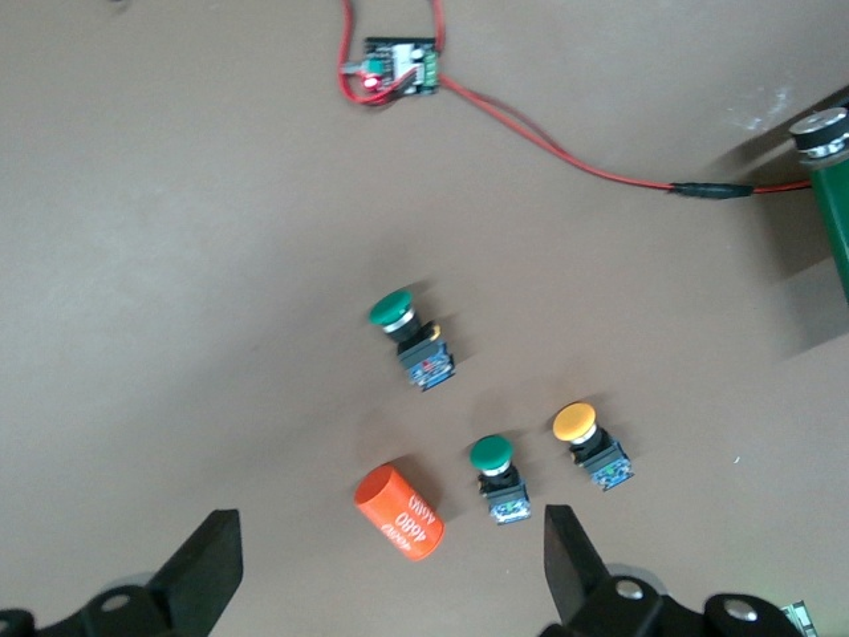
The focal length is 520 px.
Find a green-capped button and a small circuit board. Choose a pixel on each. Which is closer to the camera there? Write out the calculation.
Green-capped button: at (393, 305), depth ~ 39.7 cm
Small circuit board: at (390, 56), depth ~ 34.7 cm
Compare the depths: 34.7 < 39.7
Answer: small circuit board
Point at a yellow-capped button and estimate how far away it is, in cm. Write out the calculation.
Location: (576, 418)
Opposite edges: (553, 422), (594, 422)
Apparent span = 594 - 553 = 41 px
Real span ~ 3.5 cm
Depth = focal length * real span / apparent span = 520 * 3.5 / 41 = 44.4 cm
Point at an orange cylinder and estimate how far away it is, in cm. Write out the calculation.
Location: (388, 500)
Opposite edges: (365, 477), (435, 547)
Apparent span = sqrt((435 - 365)**2 + (547 - 477)**2) = 99 px
Real span ~ 9.0 cm
Depth = focal length * real span / apparent span = 520 * 9.0 / 99 = 47.3 cm
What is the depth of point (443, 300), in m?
0.42
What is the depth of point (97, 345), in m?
0.44
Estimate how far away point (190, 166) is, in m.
0.39
